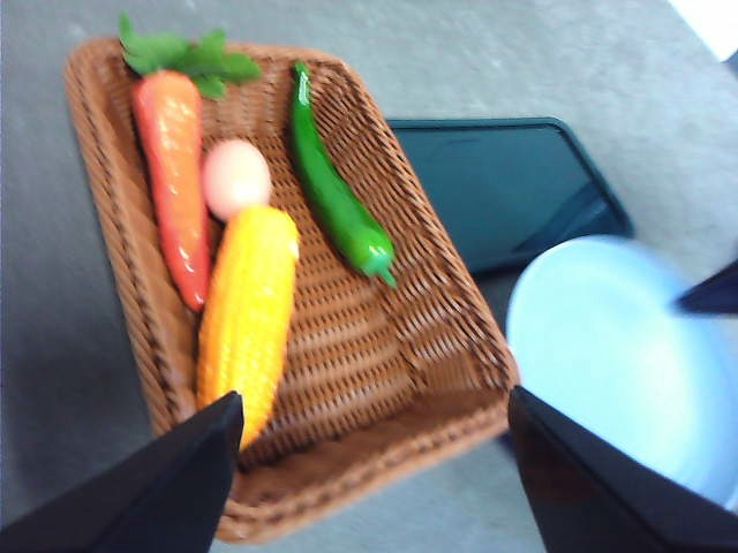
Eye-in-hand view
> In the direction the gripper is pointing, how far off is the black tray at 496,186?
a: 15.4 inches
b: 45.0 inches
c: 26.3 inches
a
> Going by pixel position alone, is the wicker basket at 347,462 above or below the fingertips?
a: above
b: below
b
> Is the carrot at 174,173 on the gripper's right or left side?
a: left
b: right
a
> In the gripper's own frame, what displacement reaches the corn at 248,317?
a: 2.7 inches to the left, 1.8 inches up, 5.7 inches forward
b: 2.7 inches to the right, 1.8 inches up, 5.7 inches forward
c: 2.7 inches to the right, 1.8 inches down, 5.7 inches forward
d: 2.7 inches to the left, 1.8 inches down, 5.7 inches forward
d
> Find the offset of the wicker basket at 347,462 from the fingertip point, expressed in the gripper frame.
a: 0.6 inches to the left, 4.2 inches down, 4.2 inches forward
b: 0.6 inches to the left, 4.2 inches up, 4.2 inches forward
a
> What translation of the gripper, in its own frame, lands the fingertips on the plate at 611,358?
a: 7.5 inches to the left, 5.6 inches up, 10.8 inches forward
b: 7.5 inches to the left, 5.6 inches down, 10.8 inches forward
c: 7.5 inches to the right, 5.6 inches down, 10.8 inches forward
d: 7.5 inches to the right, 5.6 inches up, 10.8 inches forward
c
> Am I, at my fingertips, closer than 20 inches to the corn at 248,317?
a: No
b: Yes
b
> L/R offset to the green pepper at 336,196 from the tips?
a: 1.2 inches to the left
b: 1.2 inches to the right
a
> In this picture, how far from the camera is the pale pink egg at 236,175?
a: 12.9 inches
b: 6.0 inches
a
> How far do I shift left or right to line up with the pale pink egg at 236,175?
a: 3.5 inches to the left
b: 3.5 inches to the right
a
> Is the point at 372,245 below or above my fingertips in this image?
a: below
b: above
b
